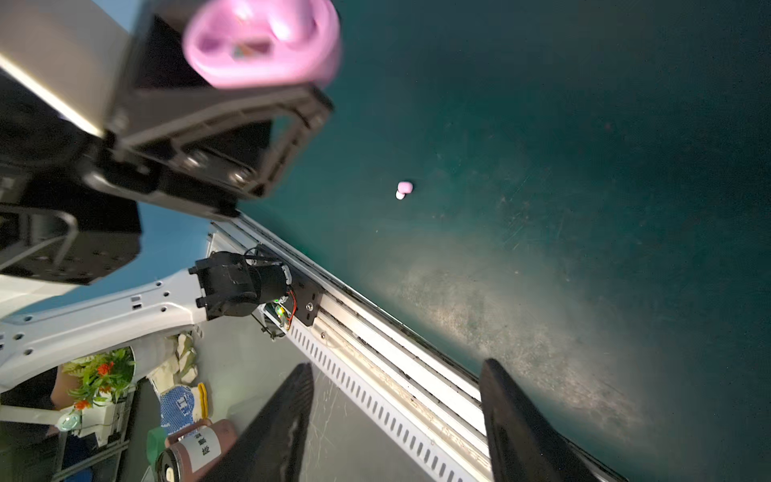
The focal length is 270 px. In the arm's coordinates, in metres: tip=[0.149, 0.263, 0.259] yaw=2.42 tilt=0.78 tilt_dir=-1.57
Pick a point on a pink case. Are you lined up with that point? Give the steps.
Pink case: at (250, 42)
Where the gripper would land, going straight down: (507, 284)
Error right in the picture ≈ -0.033 m
Error up in the picture ≈ 0.107 m
Picture right, in the arm's axes = (cos(yaw), sin(yaw)) = (cos(2.42), sin(2.42)) = (-0.751, 0.661)
Picture up, in the arm's axes = (-sin(yaw), cos(yaw)) = (-0.661, -0.751)
Move = error right * picture right + error up * picture up = -0.033 * (-0.751, 0.661) + 0.107 * (-0.661, -0.751) = (-0.046, -0.102) m
New position = tip + move = (0.149, 0.263) + (-0.046, -0.102) = (0.103, 0.161) m
Length of the move = sqrt((-0.046)^2 + (-0.102)^2) = 0.112 m
Lined up (within 0.02 m)? 0.112 >= 0.02, so no
